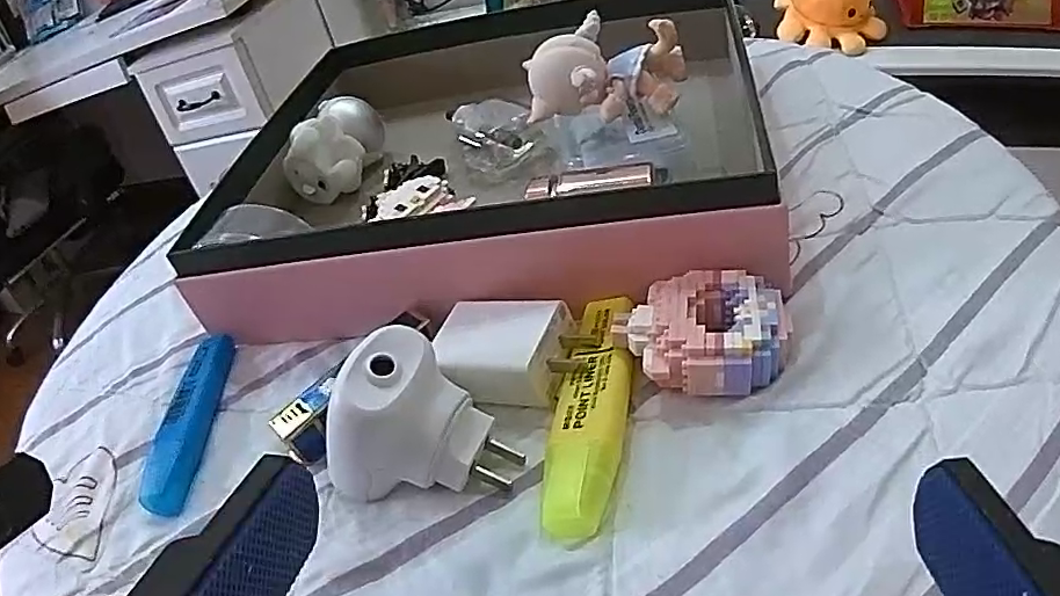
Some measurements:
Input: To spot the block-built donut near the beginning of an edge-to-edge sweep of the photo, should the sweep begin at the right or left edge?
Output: right
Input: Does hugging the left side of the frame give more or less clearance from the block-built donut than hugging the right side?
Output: more
